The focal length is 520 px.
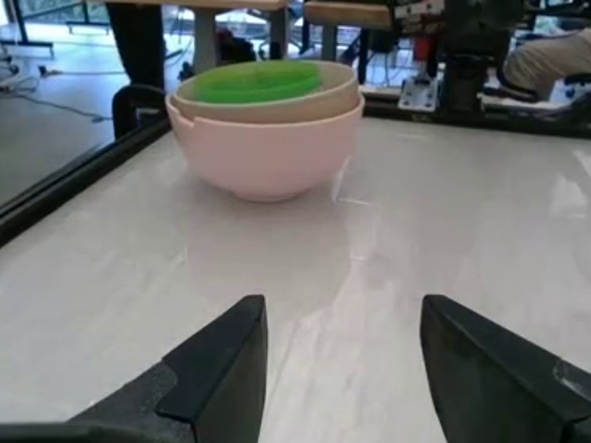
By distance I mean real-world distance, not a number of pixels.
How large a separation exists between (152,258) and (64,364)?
0.12 metres

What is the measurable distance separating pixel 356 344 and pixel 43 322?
0.660ft

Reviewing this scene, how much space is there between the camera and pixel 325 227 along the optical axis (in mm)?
469

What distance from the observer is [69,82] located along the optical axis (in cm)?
344.1

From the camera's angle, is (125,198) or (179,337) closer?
(179,337)

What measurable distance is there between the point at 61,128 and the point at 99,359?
9.039 ft

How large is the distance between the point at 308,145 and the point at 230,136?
0.212 ft

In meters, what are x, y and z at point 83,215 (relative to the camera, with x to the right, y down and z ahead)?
(-0.192, -0.005, 0.466)

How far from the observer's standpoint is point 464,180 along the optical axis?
1.897ft

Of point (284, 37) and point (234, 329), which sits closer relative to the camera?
point (234, 329)

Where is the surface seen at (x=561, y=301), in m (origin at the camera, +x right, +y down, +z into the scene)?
(0.195, 0.059, 0.375)

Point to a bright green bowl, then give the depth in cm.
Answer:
(249, 83), 52.4 cm

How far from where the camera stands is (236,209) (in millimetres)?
491

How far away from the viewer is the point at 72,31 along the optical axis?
13.690ft

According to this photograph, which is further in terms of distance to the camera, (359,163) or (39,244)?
(359,163)

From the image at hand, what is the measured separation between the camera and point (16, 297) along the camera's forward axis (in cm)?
35.1

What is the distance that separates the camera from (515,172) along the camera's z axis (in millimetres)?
603

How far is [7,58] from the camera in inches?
131.74
